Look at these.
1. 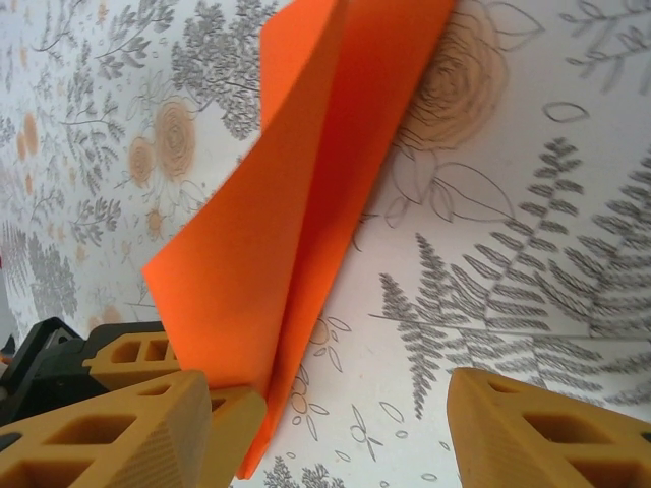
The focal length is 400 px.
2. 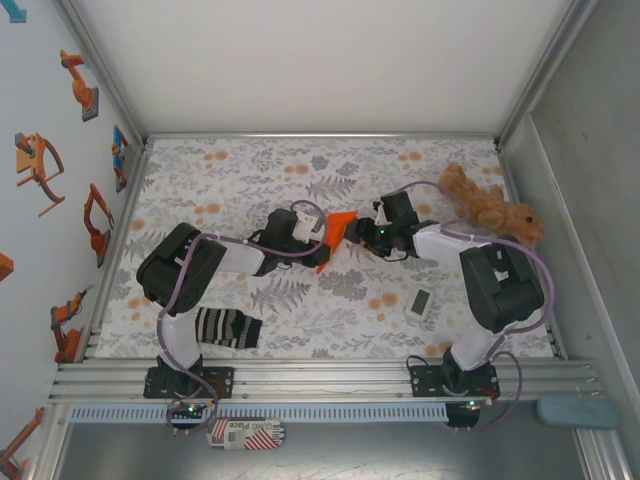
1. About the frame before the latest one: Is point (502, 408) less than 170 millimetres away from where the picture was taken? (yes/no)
yes
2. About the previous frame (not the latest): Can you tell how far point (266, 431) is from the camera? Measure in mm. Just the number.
174
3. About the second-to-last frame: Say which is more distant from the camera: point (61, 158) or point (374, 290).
point (61, 158)
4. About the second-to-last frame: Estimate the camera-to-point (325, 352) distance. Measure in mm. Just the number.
158
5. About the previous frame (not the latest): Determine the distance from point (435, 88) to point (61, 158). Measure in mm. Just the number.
331
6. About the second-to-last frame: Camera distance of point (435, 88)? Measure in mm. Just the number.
115
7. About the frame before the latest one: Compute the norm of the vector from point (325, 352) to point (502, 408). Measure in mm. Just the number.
93
